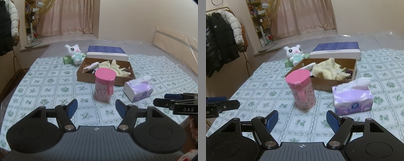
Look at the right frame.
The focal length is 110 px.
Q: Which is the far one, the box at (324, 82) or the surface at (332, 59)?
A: the surface at (332, 59)
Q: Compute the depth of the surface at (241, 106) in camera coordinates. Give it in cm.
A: 53.6 centimeters
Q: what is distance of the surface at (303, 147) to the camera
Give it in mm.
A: 53 millimeters
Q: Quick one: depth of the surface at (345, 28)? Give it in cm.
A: 131.3 centimeters
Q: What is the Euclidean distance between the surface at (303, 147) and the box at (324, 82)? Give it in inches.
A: 16.5 inches
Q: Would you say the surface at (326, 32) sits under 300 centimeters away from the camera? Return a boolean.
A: true
